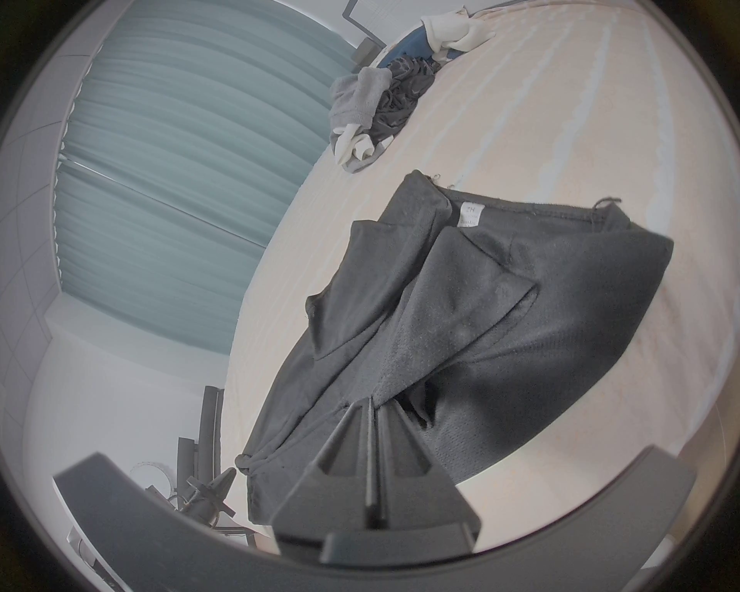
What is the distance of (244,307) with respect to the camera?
1.149 metres

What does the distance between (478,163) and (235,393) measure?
0.933 metres

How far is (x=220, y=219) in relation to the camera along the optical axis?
1.290 m

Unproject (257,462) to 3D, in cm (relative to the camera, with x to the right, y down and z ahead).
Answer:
(-19.2, 28.5, 25.1)

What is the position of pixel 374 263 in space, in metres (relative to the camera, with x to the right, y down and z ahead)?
(0.004, -0.032, 0.197)

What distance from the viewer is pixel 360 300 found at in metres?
0.198

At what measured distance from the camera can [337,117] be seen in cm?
27.3

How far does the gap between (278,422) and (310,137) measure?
162.8cm

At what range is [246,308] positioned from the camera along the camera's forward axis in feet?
3.559

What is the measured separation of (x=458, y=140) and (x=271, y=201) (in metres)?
1.574

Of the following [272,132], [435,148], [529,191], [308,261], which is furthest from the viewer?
[272,132]

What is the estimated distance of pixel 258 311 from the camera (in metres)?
0.690

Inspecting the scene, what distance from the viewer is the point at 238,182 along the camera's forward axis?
1.181 m

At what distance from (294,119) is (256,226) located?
0.861 metres

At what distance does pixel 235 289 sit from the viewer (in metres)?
1.715

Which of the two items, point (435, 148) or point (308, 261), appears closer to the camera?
point (435, 148)

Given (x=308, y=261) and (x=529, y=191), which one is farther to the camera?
(x=308, y=261)

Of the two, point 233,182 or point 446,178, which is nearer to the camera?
point 446,178

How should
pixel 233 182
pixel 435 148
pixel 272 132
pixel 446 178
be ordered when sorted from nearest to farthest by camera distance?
1. pixel 446 178
2. pixel 435 148
3. pixel 272 132
4. pixel 233 182

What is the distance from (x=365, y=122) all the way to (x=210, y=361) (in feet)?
9.199

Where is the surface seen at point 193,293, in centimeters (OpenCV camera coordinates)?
(-172.8, -2.5, 156.1)

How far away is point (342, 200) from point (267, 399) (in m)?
0.393

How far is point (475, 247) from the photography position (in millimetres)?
111
